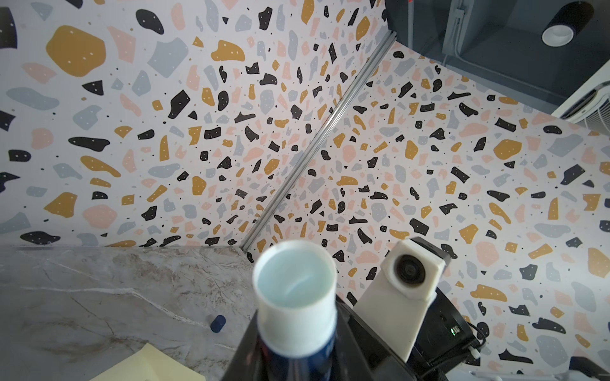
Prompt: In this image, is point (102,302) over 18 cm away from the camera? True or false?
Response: True

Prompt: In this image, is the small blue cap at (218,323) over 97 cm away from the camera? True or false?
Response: False

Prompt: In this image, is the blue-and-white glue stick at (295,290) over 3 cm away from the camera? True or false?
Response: True

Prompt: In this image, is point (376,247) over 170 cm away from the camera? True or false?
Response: False

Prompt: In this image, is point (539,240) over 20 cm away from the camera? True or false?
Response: True

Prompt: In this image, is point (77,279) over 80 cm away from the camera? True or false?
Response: False

